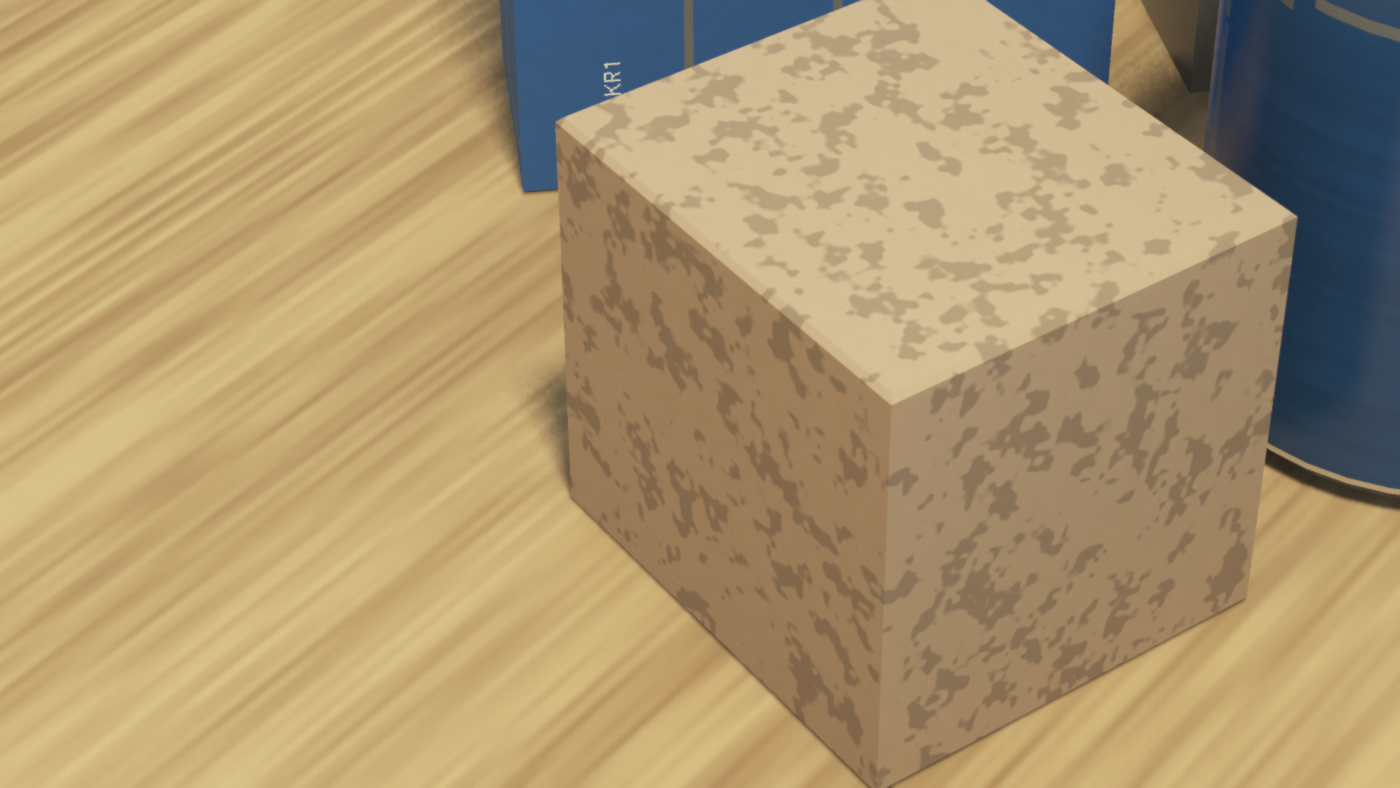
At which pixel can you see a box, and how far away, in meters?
[917, 366], 0.364 meters

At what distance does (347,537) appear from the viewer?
437mm

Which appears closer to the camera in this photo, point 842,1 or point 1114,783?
point 1114,783

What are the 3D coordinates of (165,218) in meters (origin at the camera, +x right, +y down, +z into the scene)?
(-0.081, -0.026, 0.493)

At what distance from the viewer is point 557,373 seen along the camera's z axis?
0.464m

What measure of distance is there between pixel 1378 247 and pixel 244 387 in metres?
0.159

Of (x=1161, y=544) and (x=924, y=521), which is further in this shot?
(x=1161, y=544)

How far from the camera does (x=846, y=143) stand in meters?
0.398

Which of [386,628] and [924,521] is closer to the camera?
[924,521]

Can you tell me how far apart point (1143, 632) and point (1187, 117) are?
124 millimetres

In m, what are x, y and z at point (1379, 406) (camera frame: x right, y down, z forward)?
(0.089, 0.002, 0.428)

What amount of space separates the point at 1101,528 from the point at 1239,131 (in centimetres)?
6.1

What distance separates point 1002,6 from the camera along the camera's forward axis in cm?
48.7

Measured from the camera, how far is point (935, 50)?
414 mm

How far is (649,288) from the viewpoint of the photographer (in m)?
0.399

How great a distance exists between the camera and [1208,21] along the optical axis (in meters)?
0.509

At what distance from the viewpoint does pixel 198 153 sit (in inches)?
19.94

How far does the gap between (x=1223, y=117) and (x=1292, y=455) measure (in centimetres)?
4.7
